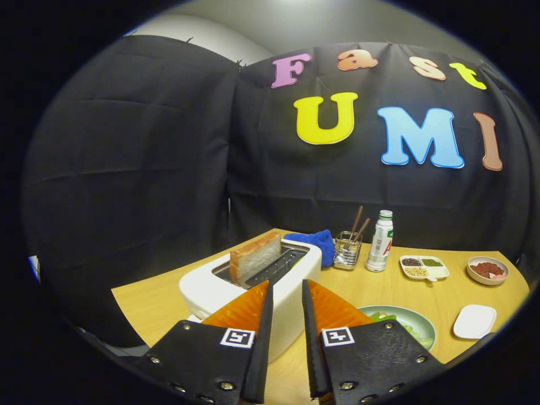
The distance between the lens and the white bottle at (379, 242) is 42.7 centimetres.
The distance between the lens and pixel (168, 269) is 83.8 centimetres.
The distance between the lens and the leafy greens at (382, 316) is 23.4 centimetres.
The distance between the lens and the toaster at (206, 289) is 16.0 centimetres.
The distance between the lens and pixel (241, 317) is 8.5 centimetres.
